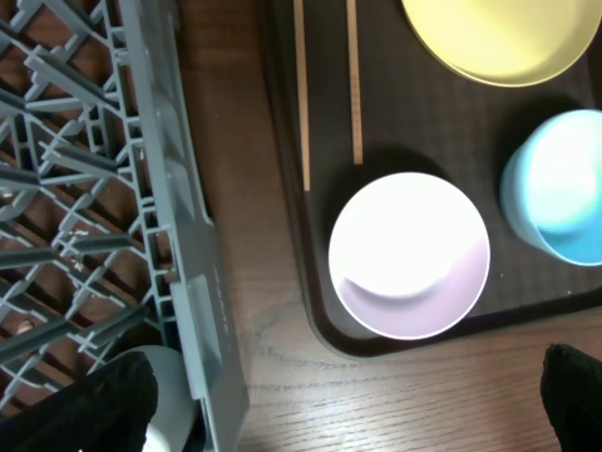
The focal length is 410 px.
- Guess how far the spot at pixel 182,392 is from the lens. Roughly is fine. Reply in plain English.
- 259 millimetres or so.
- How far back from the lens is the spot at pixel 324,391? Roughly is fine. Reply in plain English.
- 333 millimetres or so.
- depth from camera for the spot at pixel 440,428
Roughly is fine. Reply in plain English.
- 337 millimetres or so.
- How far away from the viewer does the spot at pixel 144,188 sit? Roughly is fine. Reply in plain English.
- That's 316 millimetres.
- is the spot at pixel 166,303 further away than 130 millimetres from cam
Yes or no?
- yes
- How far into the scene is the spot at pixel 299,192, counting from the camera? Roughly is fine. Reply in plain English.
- Around 331 millimetres.
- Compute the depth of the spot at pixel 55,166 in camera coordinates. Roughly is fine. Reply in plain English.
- Around 312 millimetres.
